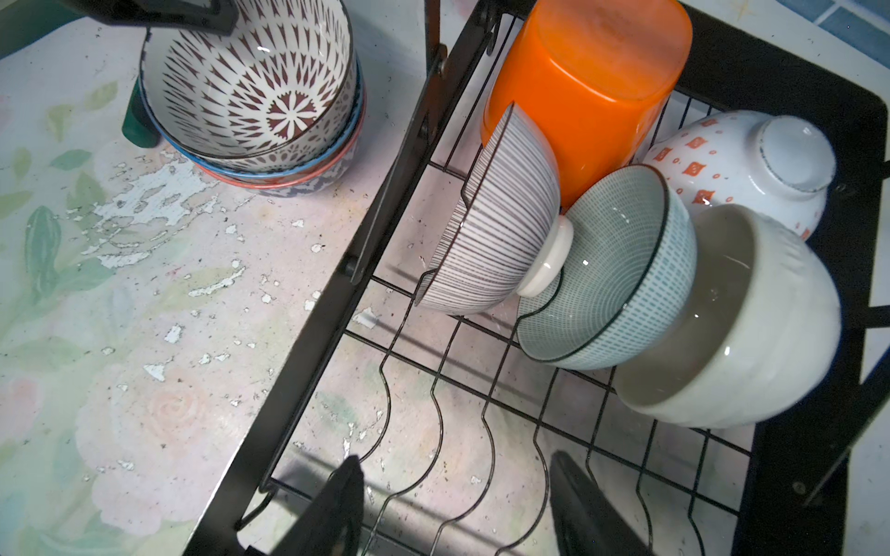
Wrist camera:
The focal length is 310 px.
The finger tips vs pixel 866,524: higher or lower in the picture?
In the picture, the finger tips appear higher than pixel 866,524.
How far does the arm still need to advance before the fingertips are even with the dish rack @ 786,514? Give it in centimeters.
Still 4.2 centimeters.
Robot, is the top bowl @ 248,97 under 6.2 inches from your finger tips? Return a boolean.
False
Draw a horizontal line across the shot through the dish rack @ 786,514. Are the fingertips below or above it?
The fingertips appear above the dish rack @ 786,514 in the shot.
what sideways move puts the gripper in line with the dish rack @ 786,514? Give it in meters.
0.192 meters to the right, more or less.
